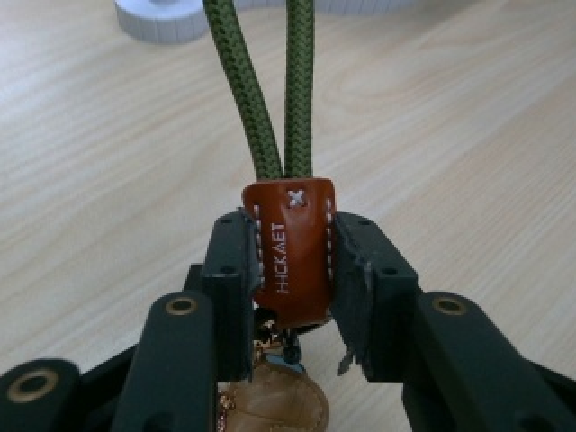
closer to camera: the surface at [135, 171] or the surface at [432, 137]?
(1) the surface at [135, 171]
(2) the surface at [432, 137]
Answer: 1
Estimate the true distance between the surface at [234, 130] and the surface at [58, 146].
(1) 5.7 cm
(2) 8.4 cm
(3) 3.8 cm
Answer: 2
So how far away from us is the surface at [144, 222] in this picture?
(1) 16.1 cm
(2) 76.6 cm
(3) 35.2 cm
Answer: 1
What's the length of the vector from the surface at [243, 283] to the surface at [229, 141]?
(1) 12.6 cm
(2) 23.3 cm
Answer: 1
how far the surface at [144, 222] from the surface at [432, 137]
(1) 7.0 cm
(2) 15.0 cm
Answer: 2
